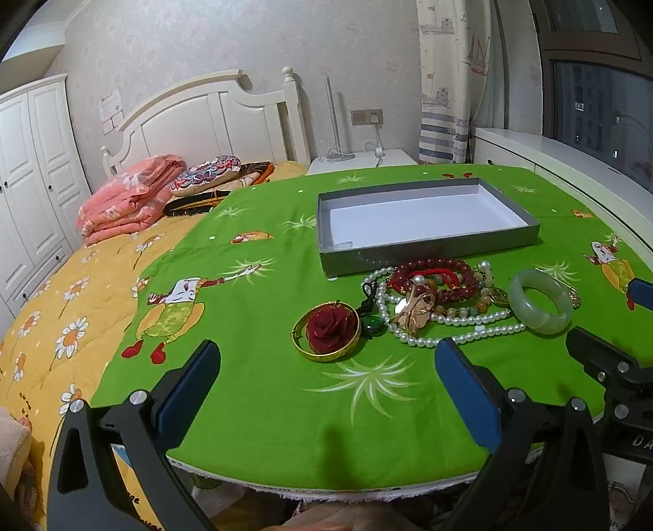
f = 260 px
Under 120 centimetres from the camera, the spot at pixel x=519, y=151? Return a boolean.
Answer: True
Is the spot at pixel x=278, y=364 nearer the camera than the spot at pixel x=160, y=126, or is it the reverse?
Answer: spot at pixel x=278, y=364
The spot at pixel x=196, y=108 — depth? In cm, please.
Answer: 119.9
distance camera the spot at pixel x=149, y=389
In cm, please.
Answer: 19.0
